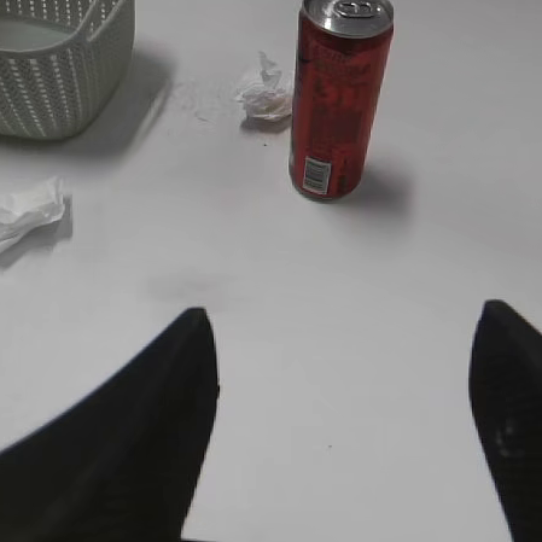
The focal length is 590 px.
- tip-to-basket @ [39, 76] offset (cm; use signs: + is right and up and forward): -18.7, 0.6, 28.5
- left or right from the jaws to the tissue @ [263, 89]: left
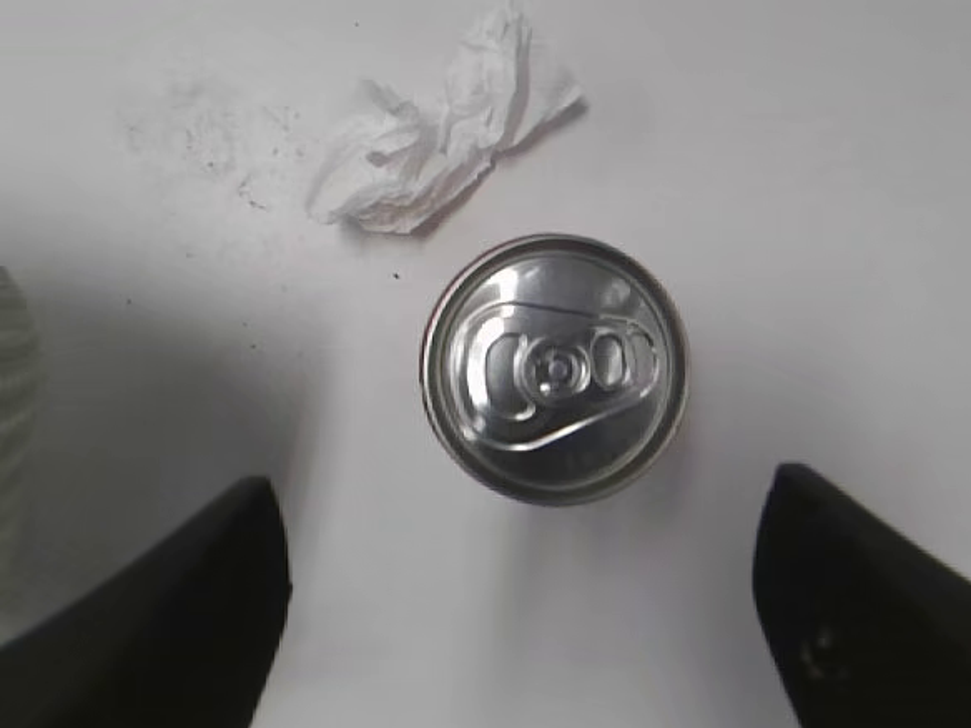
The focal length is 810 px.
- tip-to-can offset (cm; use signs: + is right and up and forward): 0.7, 1.1, 4.8
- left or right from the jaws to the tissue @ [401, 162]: left
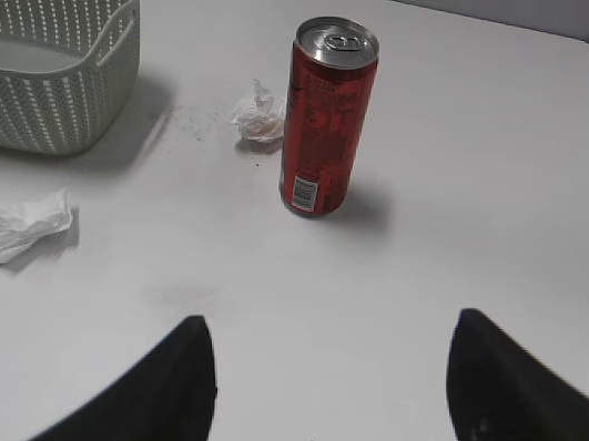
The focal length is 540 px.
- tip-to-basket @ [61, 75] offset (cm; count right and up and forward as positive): -17.4, 2.5, 28.0
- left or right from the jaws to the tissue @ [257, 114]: left
